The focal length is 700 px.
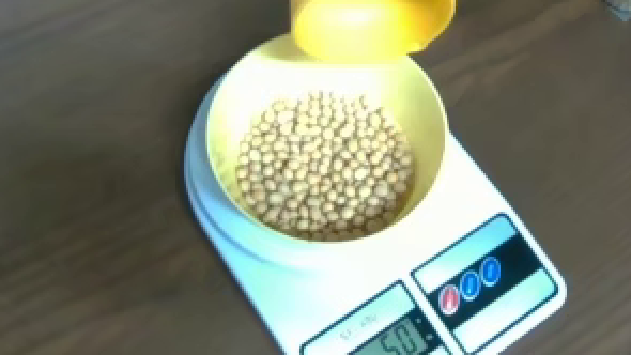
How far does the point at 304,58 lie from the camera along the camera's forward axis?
379mm

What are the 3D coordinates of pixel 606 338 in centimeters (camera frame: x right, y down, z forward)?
(16.7, 9.3, 38.9)

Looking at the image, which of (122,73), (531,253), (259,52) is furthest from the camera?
(122,73)

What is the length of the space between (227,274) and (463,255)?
134 mm

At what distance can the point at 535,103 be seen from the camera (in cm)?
45.3

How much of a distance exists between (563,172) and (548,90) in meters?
0.060

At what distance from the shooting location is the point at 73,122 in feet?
1.442

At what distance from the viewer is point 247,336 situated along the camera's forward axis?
1.264ft

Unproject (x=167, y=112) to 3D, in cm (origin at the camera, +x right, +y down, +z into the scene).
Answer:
(-9.3, -4.1, 44.4)

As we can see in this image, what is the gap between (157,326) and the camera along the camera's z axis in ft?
1.270

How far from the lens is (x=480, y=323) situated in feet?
1.232

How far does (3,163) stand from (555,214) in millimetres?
338

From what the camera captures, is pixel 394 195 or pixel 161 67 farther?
pixel 161 67

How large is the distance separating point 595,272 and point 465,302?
0.089m

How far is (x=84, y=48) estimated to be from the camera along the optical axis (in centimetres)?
46.3

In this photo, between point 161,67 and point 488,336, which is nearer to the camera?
point 488,336

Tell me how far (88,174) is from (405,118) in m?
0.194

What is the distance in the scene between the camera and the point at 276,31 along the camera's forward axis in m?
0.472

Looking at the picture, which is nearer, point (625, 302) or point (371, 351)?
point (371, 351)

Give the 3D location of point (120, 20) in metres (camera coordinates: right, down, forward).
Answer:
(-0.130, -0.105, 0.473)

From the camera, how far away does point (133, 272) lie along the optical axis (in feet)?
1.311

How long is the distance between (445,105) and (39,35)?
27.1cm

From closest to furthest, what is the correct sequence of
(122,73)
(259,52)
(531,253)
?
(259,52) < (531,253) < (122,73)
